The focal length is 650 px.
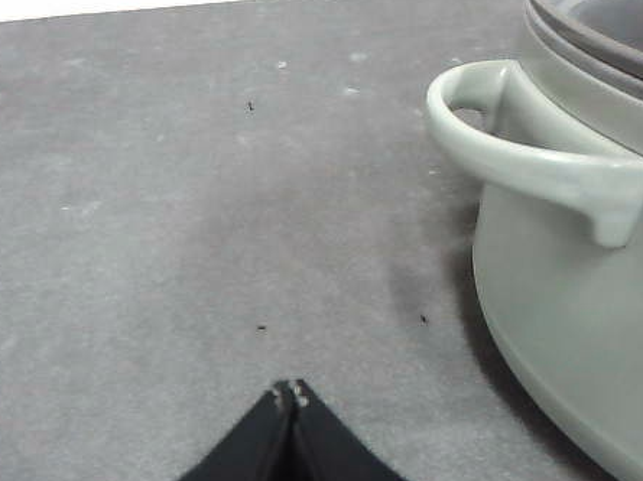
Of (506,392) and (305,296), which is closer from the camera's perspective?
(506,392)

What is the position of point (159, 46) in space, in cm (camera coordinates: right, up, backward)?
(-15.0, 17.9, -61.1)

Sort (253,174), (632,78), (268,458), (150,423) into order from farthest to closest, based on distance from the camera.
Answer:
1. (253,174)
2. (150,423)
3. (632,78)
4. (268,458)

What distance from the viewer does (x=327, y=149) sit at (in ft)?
1.416

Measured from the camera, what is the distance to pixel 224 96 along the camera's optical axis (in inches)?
20.13

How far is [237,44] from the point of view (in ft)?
1.978

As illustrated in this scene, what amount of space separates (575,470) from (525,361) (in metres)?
0.042

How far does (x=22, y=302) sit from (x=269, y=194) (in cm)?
14.9

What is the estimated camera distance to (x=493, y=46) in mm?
561

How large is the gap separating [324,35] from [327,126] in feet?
0.613

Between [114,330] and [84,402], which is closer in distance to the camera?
[84,402]

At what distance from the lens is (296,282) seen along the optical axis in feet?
1.052

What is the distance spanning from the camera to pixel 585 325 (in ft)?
0.645

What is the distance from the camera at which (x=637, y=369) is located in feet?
0.610

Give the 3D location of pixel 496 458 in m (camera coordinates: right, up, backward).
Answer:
(0.062, -0.078, -0.235)

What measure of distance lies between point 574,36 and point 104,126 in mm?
372

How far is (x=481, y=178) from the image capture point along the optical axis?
0.180 meters

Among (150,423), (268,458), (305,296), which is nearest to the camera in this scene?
(268,458)

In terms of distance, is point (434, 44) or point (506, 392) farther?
point (434, 44)

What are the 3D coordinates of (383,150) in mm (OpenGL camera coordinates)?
(40, 57, -426)

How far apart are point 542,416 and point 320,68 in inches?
14.64

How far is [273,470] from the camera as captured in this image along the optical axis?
0.325 ft
